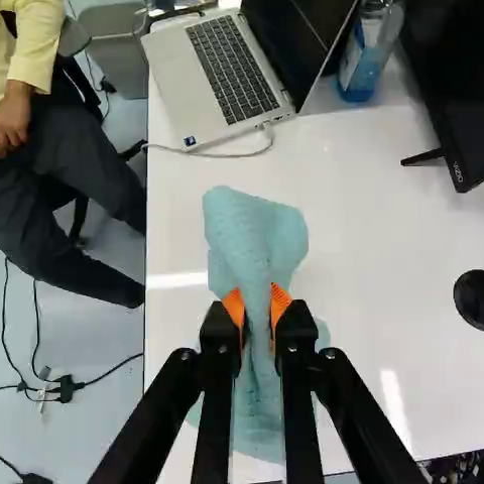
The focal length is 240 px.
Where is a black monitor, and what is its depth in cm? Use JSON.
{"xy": [483, 87], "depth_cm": 29.8}
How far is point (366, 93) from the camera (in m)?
0.437
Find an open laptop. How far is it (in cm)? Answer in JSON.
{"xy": [231, 72], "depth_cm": 46.8}
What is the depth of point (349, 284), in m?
0.362
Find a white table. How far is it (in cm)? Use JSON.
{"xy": [392, 233], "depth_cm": 38.3}
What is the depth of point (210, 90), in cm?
45.7
